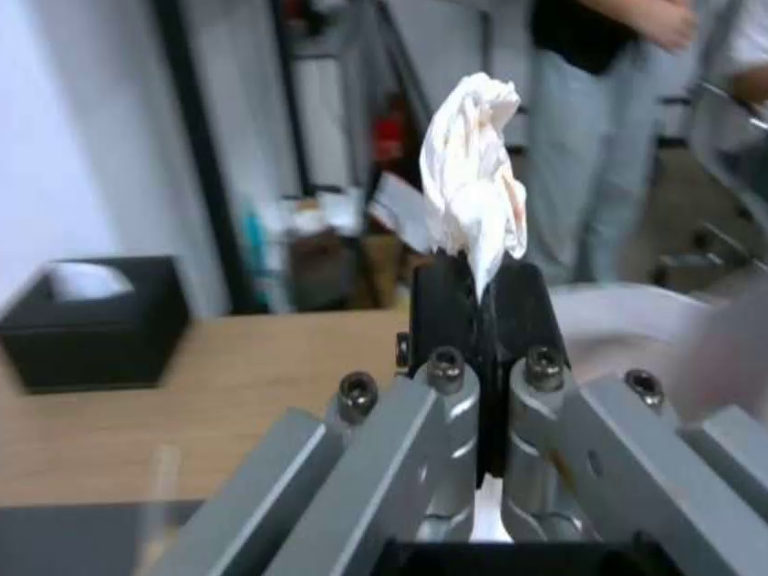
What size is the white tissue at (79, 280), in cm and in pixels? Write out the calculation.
Real size ≈ 10.5 cm
Edges: (50, 282), (126, 278)
Apparent size = √((126 - 50)² + (282 - 278)²) = 76 px
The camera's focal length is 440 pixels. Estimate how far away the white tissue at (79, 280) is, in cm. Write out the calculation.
Depth = focal length × real size / apparent size = 440 × 10.5 / 76 = 60.8 cm
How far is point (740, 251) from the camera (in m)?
1.999
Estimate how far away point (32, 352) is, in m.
0.579
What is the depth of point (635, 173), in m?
1.397
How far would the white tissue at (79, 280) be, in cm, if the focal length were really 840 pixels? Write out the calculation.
Depth = focal length × real size / apparent size = 840 × 10.5 / 76 = 116.1 cm
